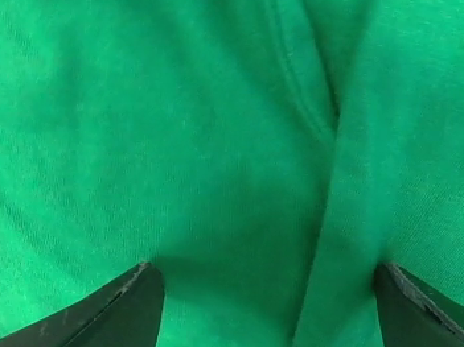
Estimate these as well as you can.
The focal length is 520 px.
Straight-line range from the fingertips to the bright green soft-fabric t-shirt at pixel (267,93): 5.2 centimeters.
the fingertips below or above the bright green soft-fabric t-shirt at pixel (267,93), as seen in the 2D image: Below.
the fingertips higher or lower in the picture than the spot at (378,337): Higher.
